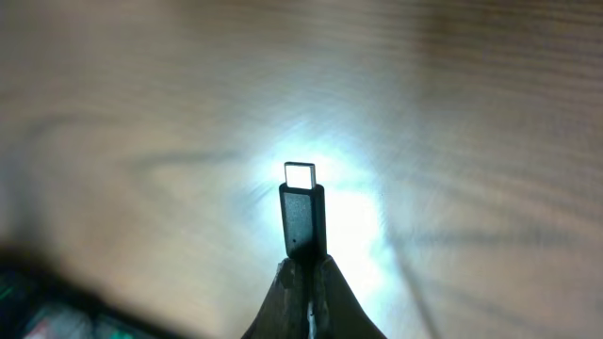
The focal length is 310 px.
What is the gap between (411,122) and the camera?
0.539ft

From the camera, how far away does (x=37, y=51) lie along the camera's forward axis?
219mm

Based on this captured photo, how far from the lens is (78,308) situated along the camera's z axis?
312mm

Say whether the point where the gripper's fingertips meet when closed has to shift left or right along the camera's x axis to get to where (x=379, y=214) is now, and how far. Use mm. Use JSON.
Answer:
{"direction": "right", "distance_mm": 50}

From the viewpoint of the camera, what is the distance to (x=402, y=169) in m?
0.17

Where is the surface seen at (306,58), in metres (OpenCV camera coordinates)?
(0.005, -0.060, 0.168)

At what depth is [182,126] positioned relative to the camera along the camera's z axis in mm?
206

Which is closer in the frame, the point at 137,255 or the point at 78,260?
the point at 137,255

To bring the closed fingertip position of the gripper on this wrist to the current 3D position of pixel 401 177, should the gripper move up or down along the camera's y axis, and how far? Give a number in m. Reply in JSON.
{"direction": "up", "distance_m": 0.029}

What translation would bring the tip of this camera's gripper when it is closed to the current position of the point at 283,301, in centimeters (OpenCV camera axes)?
(-0.3, -0.4, -2.5)

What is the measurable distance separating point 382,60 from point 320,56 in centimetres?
3.2

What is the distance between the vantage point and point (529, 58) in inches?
5.49

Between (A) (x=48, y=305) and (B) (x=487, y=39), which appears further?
(A) (x=48, y=305)

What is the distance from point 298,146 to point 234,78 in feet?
0.18

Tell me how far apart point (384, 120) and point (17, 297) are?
0.40 metres

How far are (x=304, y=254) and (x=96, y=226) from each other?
10.06 inches

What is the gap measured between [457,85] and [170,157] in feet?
0.61

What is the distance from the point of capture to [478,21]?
0.459 ft

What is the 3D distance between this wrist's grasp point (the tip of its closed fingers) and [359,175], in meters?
0.10

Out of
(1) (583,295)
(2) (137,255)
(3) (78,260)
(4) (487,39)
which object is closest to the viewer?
(4) (487,39)

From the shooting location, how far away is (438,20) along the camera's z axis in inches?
5.67

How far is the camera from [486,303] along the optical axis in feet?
0.62

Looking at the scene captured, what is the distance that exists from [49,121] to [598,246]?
37.3 centimetres

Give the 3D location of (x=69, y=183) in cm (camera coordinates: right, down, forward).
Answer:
(-19.7, 1.3, 26.0)

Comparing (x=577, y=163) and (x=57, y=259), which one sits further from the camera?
(x=57, y=259)

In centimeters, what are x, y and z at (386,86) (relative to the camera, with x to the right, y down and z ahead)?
(4.7, -4.3, 16.1)

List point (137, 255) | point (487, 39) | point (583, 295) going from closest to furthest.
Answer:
point (487, 39) → point (583, 295) → point (137, 255)
